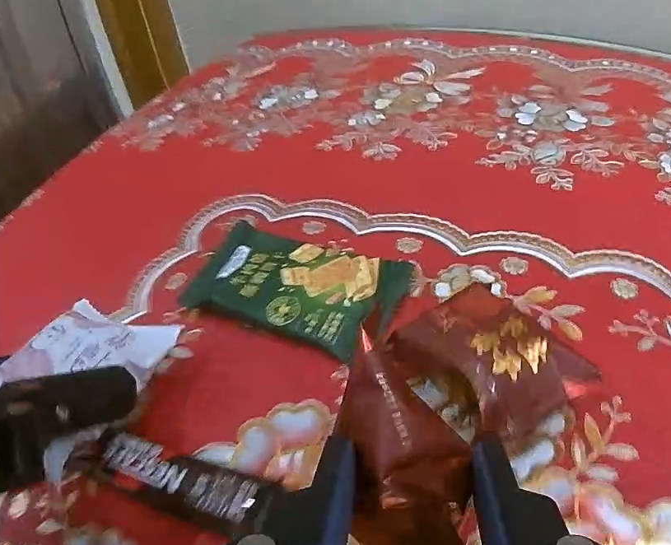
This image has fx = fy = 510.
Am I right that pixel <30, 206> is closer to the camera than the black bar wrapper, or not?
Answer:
No.
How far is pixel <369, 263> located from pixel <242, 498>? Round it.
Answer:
Around 0.11 meters.
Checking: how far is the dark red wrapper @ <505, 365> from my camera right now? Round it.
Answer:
Around 0.14 meters.
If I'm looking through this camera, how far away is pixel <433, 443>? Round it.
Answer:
Around 0.11 meters.
